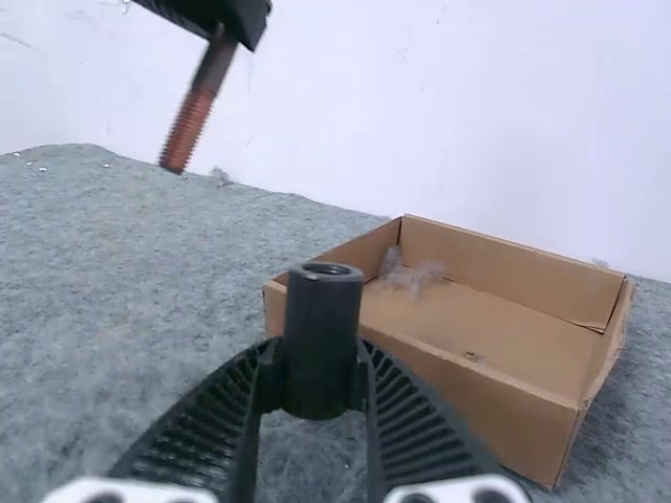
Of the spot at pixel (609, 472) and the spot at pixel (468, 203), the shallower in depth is the spot at pixel (609, 472).
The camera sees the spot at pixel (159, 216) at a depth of 0.441 metres.
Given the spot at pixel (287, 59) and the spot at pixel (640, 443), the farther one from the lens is the spot at pixel (287, 59).
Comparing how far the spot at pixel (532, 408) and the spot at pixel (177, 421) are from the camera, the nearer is the spot at pixel (177, 421).
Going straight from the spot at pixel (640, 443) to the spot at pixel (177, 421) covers 0.217 metres.
